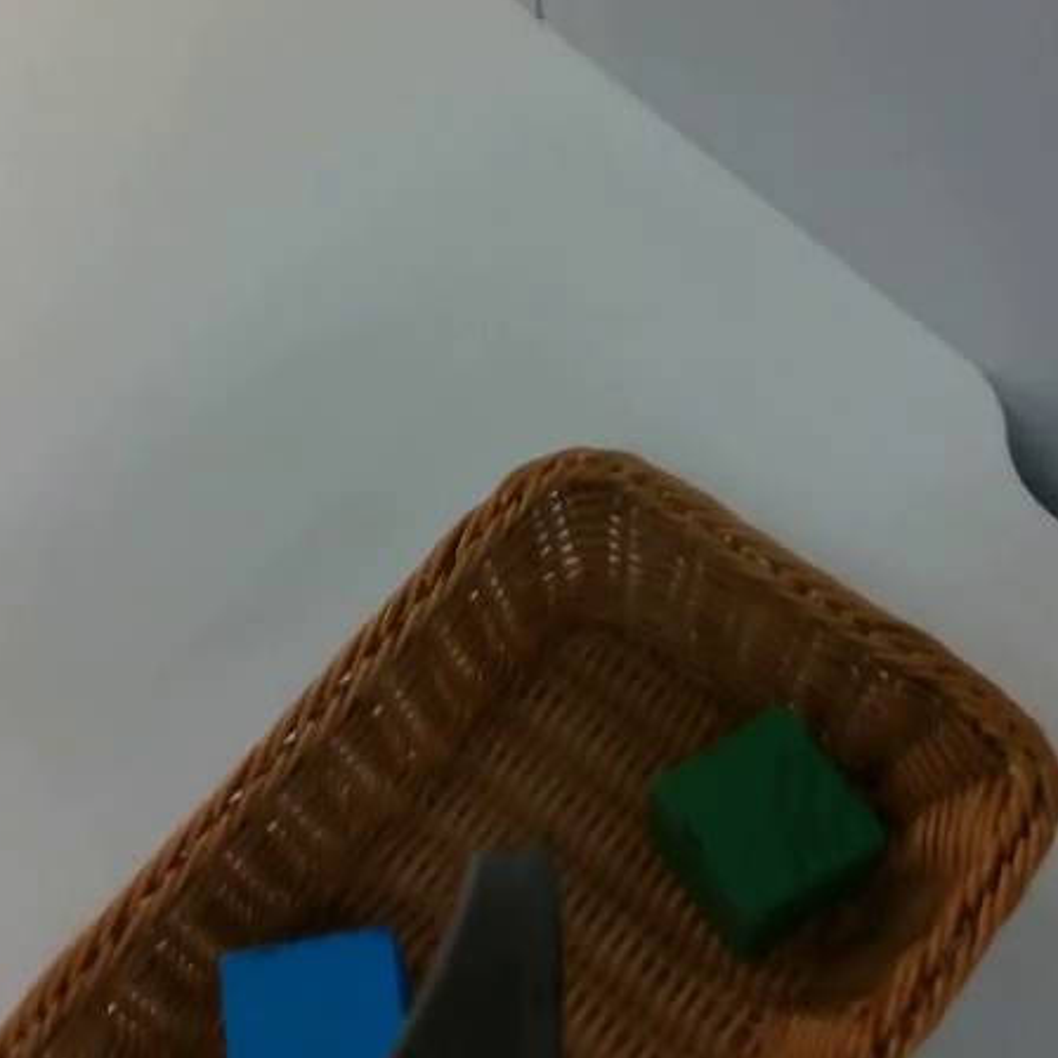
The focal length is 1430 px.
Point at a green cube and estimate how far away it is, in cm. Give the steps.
Pixel: (766, 825)
Edges: (683, 887), (840, 769)
Size in the image = sqrt((840 - 683)^2 + (887 - 769)^2) = 196 px
Real size ≈ 6.1 cm
Distance = focal length * real size / size in the image = 1430 * 6.1 / 196 = 44.5 cm
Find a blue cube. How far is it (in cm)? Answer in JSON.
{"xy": [315, 1002], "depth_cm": 39.9}
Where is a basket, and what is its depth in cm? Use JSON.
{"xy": [409, 629], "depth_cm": 45.0}
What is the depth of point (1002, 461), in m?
0.53
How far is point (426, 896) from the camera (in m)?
0.46
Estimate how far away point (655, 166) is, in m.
0.61
